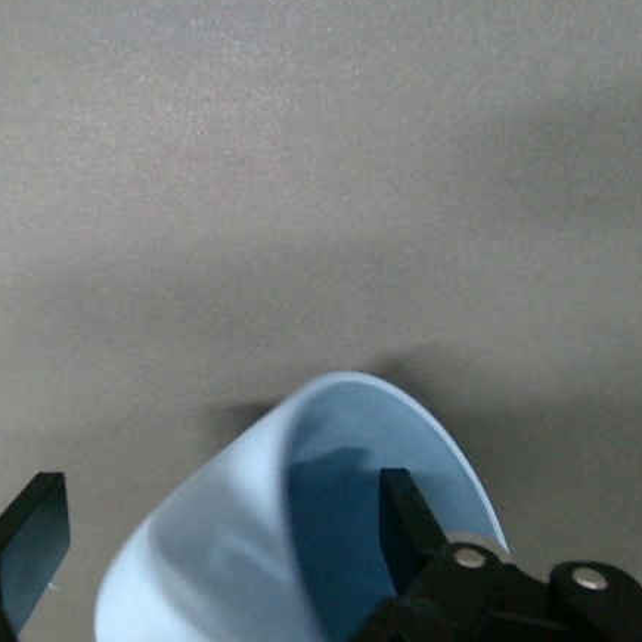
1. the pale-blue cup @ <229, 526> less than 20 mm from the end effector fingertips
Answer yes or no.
no
